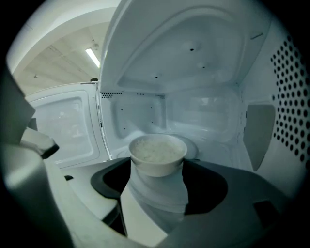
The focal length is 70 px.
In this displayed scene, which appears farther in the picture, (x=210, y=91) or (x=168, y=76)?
(x=210, y=91)

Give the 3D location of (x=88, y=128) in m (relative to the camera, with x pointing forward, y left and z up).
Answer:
(0.153, 0.179, -0.018)

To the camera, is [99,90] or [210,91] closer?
[99,90]

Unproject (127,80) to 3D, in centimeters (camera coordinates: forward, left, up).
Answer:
(13.8, 5.9, 8.8)

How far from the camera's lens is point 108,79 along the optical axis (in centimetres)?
10.3

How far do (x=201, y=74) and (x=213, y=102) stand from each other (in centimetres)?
10.8

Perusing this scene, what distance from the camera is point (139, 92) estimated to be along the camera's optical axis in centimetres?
23.5

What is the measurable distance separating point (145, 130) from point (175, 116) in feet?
0.475

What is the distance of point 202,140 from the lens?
0.210 m

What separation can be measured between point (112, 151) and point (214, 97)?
1.164ft

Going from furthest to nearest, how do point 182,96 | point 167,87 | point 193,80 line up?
point 182,96
point 167,87
point 193,80

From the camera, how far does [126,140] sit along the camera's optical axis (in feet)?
0.749

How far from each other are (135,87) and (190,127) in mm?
249

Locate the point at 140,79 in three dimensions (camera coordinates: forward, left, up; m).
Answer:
(0.156, 0.035, 0.099)

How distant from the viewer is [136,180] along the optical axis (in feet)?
0.330

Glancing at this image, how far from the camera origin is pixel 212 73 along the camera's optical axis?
0.398 ft

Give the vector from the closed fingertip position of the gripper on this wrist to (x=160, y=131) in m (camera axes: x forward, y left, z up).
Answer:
(0.218, -0.029, 0.009)

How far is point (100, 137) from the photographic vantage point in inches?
6.94

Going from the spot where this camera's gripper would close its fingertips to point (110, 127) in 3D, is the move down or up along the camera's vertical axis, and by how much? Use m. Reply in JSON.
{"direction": "up", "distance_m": 0.038}

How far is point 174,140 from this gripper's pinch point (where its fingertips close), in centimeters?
4.4

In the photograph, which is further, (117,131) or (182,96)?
(182,96)

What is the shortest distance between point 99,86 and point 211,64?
232mm

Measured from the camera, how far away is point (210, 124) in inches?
8.61

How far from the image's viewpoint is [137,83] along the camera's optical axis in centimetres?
17.4

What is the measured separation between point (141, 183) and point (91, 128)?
0.181 m

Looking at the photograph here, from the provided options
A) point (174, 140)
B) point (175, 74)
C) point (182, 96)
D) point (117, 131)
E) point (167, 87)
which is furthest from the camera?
point (182, 96)

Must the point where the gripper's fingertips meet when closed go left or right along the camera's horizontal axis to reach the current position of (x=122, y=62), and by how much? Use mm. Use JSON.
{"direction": "left", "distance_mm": 32}
